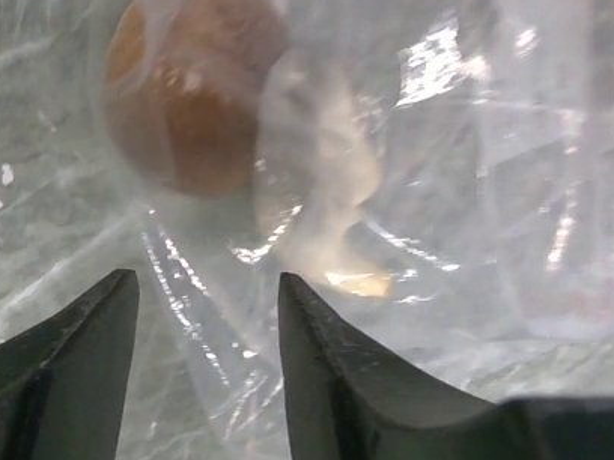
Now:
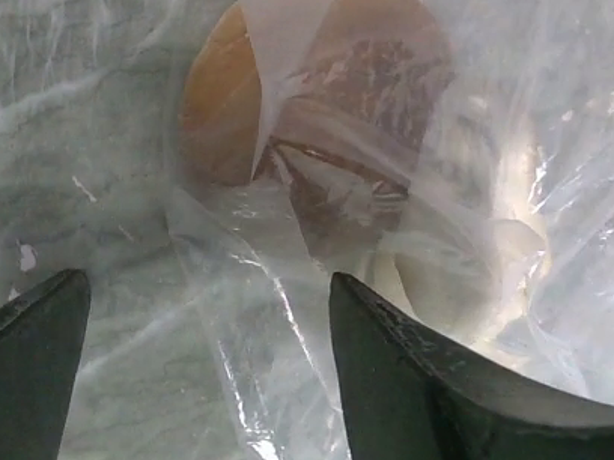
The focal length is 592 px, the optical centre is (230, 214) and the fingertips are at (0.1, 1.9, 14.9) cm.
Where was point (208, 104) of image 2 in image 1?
[125, 66]
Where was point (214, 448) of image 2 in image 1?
[163, 345]
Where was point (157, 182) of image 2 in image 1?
[99, 117]
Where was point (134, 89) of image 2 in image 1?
[78, 47]
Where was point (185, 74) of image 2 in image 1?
[114, 36]
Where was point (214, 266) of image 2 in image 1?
[148, 188]
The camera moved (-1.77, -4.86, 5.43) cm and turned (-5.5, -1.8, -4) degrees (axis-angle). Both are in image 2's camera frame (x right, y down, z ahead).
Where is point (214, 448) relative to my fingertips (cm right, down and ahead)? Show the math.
Match in image 1: (163, 345)
Lens distortion: small
Corrected for the turn = (163, 345) rotated by (5.5, 1.8, 4) degrees = (176, 282)
Shift in y = 282 - 448 = -166 px
Pixels from centre = 282 - 214 = 68 px
Depth = (focal length * move down - pixels from centre * move ahead) / shift = (592 * (-4.86) - 68 * 5.43) / (-166) = (-2877.12 - 369.24) / (-166) = -3246.36 / (-166) = 19.6 cm
Right of the camera = (x - centre x) * depth / focal length = (214 - 230) * 19.6 / 592 = -0.5 cm
Down from the camera = (y - centre y) * depth / focal length = (448 - 214) * 19.6 / 592 = 7.7 cm
Offset = (right, down, depth) - fingertips = (-0.5, 7.7, 19.6) - (0.1, 1.9, 14.9) = (-0.6, 5.8, 4.7) cm
Would the fingertips close on that exact spot? no
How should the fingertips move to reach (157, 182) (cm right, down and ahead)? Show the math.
Match in image 1: (99, 117)
Lens distortion: small
Corrected for the turn = (99, 117) rotated by (5.5, 1.8, 4) degrees = (125, 50)
Shift in y = 50 - 182 = -132 px
Pixels from centre = 50 - 214 = -164 px
Depth = (focal length * move down - pixels from centre * move ahead) / shift = (592 * (-4.86) - (-164) * 5.43) / (-132) = (-2877.12 - (-890.52)) / (-132) = -1986.6 / (-132) = 15.0 cm
Right of the camera = (x - centre x) * depth / focal length = (157 - 230) * 15.0 / 592 = -1.8 cm
Down from the camera = (y - centre y) * depth / focal length = (182 - 214) * 15.0 / 592 = -0.8 cm
Offset = (right, down, depth) - fingertips = (-1.8, -0.8, 15.0) - (0.1, 1.9, 14.9) = (-1.9, -2.7, 0.1) cm
Would the fingertips close on that exact spot? no
